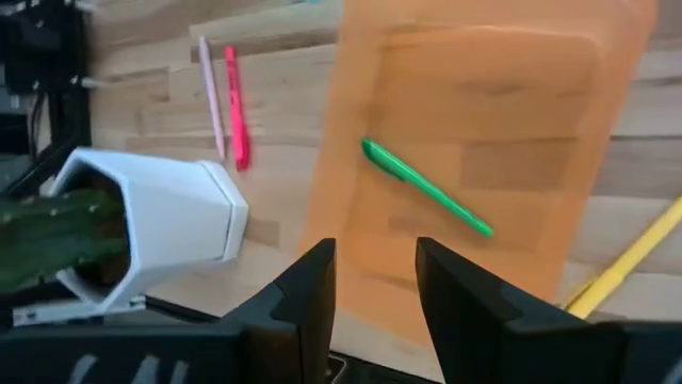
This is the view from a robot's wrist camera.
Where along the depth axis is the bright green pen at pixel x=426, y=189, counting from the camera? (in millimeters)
303

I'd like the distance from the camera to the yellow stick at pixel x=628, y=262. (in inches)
9.7

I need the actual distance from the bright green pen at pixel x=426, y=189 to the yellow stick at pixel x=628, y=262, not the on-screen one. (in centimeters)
15.3

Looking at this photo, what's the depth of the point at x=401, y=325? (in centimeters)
33.4

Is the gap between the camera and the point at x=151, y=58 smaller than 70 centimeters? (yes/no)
yes

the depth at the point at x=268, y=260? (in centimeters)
40.0

